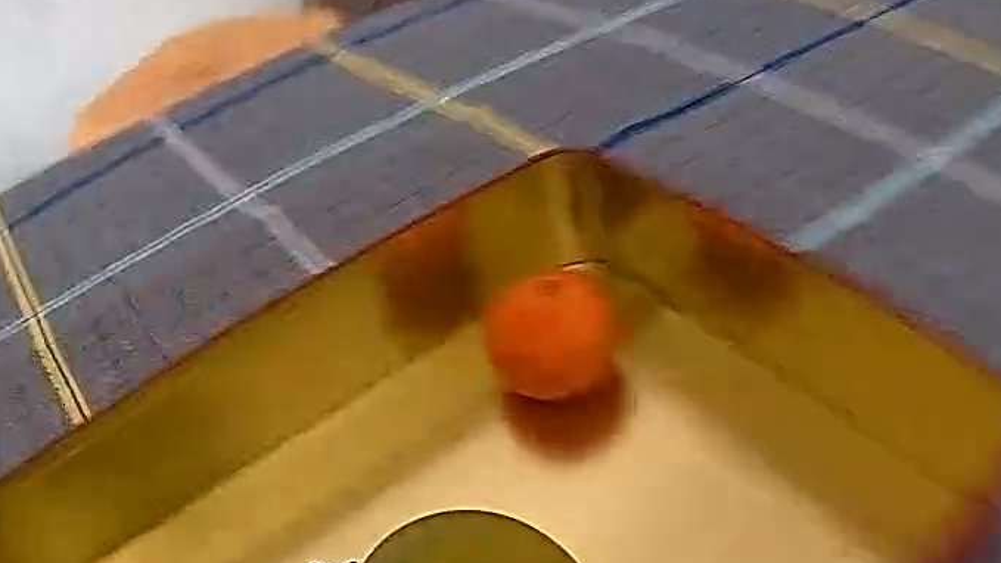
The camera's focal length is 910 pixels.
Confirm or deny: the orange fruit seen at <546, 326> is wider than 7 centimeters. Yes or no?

no

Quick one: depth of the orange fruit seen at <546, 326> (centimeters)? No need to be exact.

26 centimeters or so.

